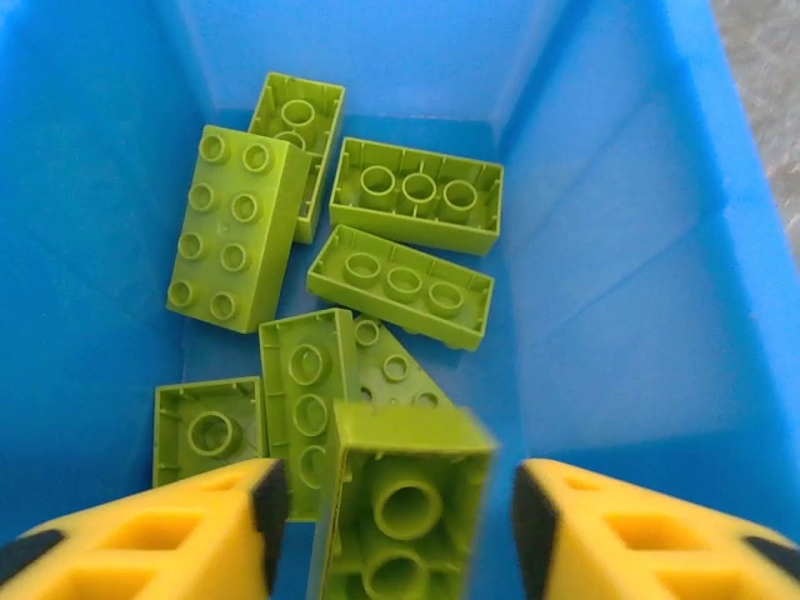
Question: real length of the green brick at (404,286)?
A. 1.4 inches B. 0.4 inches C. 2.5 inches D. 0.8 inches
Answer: C.

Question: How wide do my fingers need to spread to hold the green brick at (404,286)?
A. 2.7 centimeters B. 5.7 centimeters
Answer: A.

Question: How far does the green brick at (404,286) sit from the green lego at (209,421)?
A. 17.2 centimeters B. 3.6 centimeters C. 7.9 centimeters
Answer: C.

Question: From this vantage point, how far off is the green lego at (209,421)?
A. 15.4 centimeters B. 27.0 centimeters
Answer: A.

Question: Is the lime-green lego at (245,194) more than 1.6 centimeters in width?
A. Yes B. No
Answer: A.

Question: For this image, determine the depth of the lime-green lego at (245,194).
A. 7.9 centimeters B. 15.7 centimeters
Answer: B.

